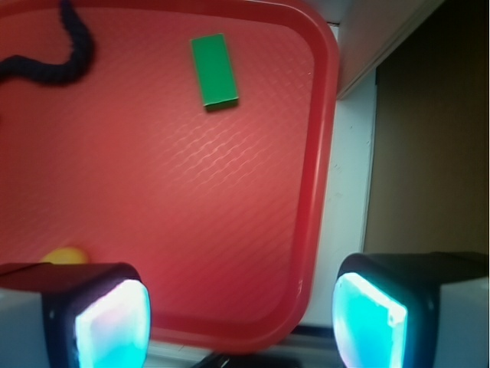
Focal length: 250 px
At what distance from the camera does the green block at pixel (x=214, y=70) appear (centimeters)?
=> 22.3 centimeters
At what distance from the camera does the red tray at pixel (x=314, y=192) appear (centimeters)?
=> 21.2 centimeters
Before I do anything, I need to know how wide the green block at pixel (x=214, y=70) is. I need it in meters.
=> 0.032 meters
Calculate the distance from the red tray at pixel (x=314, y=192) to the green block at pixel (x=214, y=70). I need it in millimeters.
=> 137 millimeters
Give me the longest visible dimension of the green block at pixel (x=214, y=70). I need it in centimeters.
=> 6.7 centimeters
